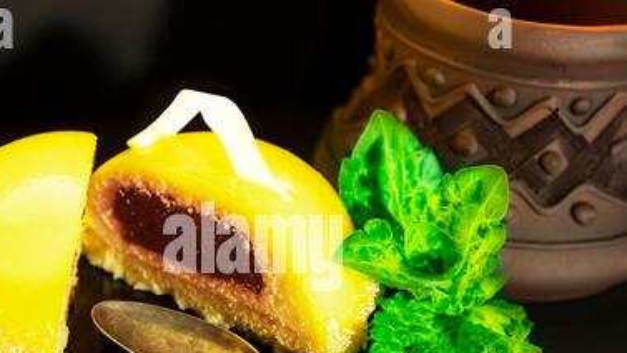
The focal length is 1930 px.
1. What is the longest measurement of the yellow mousse cake near <230, 232>, in centimeters?
7.3
2. What is the depth value of the yellow mousse cake near <230, 232>, in centimeters?
46.7
3. I want to know how far the spoon bowl is from the camera. Use centimeters.
45.6
